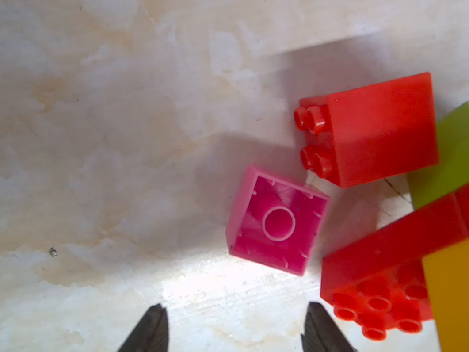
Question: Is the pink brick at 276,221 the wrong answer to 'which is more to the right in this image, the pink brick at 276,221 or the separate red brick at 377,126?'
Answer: Yes.

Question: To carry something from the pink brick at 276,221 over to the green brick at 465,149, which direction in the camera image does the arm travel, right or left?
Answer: Right.

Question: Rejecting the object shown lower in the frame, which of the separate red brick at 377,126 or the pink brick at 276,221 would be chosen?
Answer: The separate red brick.

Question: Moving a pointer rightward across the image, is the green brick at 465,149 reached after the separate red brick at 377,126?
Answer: Yes.

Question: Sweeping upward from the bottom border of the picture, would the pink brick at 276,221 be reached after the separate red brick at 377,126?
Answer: No.

